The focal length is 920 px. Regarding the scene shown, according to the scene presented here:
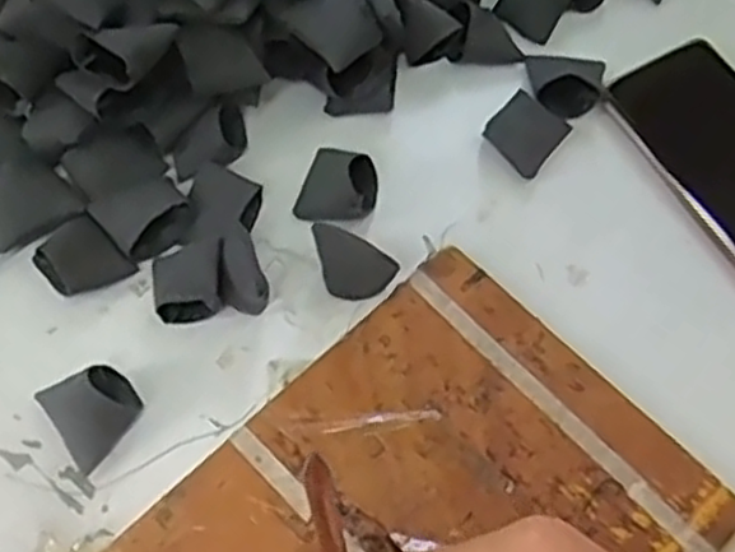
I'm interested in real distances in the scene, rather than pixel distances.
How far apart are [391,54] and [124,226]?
0.16 meters

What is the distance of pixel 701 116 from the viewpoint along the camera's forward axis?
523 millimetres

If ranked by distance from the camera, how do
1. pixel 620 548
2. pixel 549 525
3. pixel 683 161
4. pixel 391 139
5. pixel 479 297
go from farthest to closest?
pixel 683 161, pixel 391 139, pixel 479 297, pixel 620 548, pixel 549 525

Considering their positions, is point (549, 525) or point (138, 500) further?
point (138, 500)

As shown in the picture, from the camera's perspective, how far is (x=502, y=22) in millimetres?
516

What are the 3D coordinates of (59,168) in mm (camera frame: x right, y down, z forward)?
(-151, -53, 453)

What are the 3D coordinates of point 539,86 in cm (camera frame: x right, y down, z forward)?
(9.1, -10.1, 48.5)

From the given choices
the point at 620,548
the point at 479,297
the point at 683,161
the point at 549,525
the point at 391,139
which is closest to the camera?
the point at 549,525

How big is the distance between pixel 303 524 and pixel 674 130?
0.32m

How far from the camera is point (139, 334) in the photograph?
42.9 cm

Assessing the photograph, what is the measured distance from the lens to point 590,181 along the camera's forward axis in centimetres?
47.7

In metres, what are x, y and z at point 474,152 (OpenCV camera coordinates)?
(0.056, -0.064, 0.478)

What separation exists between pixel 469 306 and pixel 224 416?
0.402 ft

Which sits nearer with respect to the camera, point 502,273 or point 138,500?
point 138,500

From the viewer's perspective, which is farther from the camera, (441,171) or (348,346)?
(441,171)

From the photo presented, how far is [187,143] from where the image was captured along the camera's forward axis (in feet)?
1.53

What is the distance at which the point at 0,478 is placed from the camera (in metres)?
0.40

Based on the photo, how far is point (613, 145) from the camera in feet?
1.58

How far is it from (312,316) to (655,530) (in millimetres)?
178

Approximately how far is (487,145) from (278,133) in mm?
109

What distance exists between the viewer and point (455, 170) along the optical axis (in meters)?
0.47

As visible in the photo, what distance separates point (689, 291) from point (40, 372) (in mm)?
313

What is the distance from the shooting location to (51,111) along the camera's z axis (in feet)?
1.46
